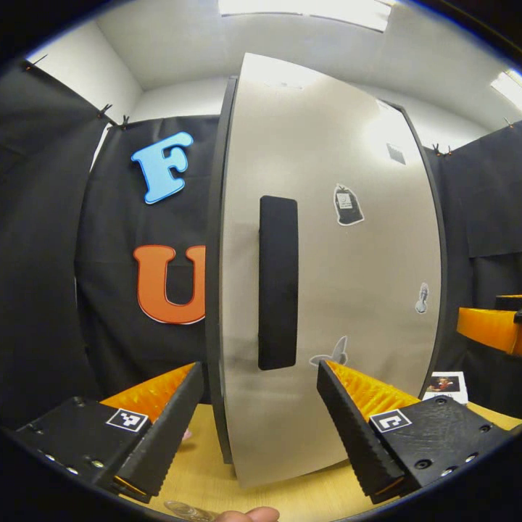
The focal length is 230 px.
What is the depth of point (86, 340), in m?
0.59
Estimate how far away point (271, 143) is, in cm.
25.8
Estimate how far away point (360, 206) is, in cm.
27.5
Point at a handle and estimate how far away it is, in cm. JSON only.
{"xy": [278, 278], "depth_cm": 24.6}
